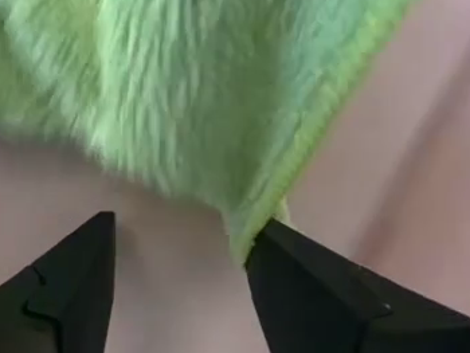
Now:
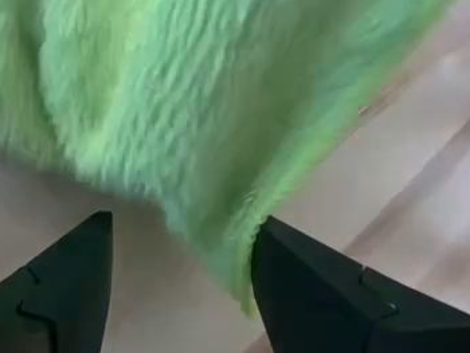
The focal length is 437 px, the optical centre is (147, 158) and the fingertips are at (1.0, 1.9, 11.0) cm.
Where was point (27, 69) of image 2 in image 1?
[12, 53]
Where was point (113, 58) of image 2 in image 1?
[90, 13]
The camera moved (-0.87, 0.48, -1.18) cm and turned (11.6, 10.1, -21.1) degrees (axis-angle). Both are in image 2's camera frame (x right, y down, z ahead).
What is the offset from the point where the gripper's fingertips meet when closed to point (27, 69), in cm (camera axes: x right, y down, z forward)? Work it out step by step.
Same point in image 1: (12, 53)
Lens distortion: small
With the camera's turn undone = (12, 53) rotated by (-11.6, -10.1, 21.1) degrees = (-36, 82)
Parallax in x = -36 - 27 = -63 px
Pixels from centre = -36 - 147 = -183 px
Depth = (focal length * move right - pixels from centre * move ahead) / parallax = (437 * (-0.87) - (-183) * (-1.18)) / (-63) = (-380.19 - 215.94) / (-63) = -596.13 / (-63) = 9.5 cm
Right of the camera = (x - centre x) * depth / focal length = (27 - 147) * 9.5 / 437 = -2.6 cm
Down from the camera = (y - centre y) * depth / focal length = (69 - 158) * 9.5 / 437 = -1.9 cm
Offset = (right, down, depth) - fingertips = (-2.6, -1.9, 9.5) - (1.0, 1.9, 11.0) = (-3.6, -3.8, -1.5) cm
Between the fingers? no
